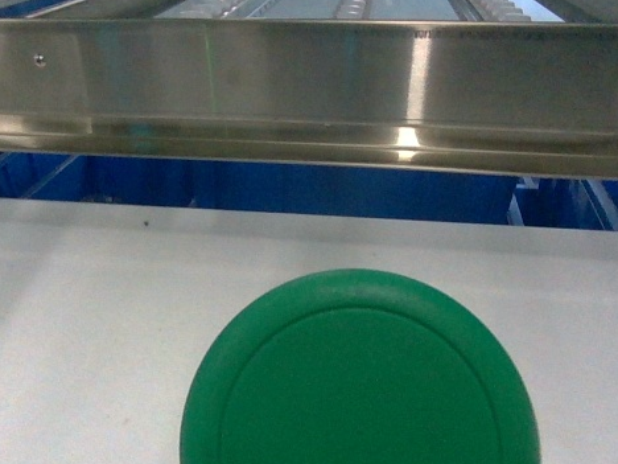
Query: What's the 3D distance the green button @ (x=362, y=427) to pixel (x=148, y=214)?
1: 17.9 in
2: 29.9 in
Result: 1
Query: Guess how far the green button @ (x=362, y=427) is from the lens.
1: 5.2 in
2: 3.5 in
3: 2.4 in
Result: 3
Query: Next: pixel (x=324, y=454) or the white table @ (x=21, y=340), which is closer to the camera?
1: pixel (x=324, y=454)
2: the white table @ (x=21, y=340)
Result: 1
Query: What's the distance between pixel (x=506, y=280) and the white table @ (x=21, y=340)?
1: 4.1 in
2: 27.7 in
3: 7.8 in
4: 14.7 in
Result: 4
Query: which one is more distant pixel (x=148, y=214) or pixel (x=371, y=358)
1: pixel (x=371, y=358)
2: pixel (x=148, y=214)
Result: 2
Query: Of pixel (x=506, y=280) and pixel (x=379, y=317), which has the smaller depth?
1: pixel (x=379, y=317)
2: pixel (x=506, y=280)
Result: 1
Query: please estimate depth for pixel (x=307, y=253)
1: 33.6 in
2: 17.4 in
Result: 2
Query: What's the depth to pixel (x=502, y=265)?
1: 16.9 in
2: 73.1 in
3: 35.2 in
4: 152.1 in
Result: 1
